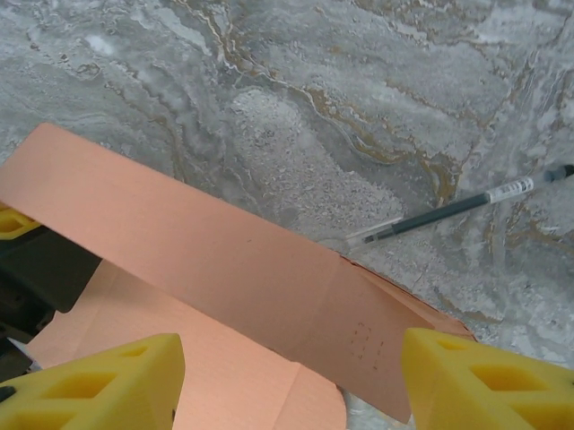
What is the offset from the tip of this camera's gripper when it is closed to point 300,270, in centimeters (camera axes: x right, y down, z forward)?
(0.3, -1.6, 2.7)

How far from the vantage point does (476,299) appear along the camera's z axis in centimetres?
20.5

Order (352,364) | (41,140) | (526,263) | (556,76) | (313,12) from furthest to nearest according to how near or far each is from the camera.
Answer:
(313,12) → (556,76) → (526,263) → (41,140) → (352,364)

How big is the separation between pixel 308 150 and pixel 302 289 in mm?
144

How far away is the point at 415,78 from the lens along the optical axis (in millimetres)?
243

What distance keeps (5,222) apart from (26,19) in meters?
0.27

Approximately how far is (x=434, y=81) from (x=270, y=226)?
0.18 meters

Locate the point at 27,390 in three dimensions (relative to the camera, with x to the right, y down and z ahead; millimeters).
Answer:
(-49, 33, 65)

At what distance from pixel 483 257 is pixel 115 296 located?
239 millimetres

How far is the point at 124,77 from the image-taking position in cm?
28.2

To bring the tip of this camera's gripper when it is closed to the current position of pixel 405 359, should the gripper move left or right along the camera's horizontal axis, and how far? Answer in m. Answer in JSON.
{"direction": "right", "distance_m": 0.030}

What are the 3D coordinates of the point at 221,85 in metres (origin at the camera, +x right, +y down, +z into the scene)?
(-0.051, -0.099, 0.266)

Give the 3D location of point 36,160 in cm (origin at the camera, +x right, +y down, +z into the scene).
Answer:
(-10.8, -2.3, 14.9)

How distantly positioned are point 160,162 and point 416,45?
0.668ft

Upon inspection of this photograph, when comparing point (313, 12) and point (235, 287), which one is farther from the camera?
point (313, 12)

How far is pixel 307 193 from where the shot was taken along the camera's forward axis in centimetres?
23.6

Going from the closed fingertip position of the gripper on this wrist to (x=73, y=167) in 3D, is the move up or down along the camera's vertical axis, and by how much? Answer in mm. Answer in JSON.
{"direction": "up", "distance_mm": 56}

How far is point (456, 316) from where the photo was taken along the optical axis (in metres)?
0.20

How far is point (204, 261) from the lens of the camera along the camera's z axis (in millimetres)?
123

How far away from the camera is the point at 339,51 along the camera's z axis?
0.26 meters

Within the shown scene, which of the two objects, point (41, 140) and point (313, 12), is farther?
point (313, 12)

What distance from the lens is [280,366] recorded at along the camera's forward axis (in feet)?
0.69

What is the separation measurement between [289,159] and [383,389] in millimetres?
165

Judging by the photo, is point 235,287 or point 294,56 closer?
point 235,287

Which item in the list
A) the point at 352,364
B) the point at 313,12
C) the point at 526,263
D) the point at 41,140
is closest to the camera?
the point at 352,364

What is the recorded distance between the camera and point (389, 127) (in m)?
0.24

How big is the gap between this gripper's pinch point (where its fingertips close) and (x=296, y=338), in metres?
0.02
